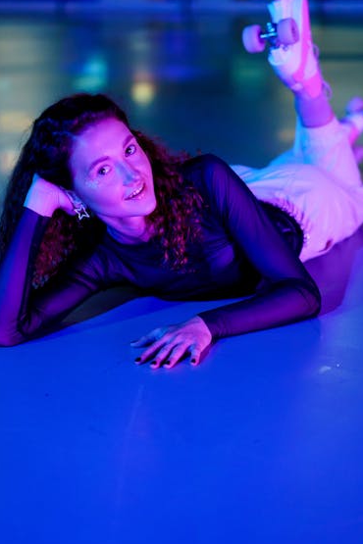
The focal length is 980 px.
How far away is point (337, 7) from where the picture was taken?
9822 millimetres

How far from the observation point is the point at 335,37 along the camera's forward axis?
280 inches

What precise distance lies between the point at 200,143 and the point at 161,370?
1991 mm

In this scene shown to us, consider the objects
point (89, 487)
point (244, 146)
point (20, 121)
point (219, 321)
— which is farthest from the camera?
point (20, 121)

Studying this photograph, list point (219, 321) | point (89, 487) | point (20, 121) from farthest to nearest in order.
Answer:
1. point (20, 121)
2. point (219, 321)
3. point (89, 487)

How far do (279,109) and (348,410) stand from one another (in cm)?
293

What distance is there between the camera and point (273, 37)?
7.85 ft

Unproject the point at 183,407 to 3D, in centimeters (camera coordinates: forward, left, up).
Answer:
(160, 0, -22)

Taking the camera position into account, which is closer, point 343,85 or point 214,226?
point 214,226

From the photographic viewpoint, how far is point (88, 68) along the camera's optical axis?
5641 millimetres

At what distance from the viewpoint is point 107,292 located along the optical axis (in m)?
2.17

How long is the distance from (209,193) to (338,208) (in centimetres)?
64

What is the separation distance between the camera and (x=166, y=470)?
1.41m

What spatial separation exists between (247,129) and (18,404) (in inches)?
95.6

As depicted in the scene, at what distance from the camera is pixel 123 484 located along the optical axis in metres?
1.37

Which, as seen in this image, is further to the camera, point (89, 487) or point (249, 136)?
point (249, 136)

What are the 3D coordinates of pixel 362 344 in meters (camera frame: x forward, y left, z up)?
(1.84, -0.34, -0.14)

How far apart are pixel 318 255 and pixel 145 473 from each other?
107cm

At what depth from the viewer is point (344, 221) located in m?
2.43

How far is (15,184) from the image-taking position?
1.86 m

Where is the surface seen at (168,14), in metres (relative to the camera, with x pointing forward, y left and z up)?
(9.92, 0.13, 2.62)

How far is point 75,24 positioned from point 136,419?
7.49 metres
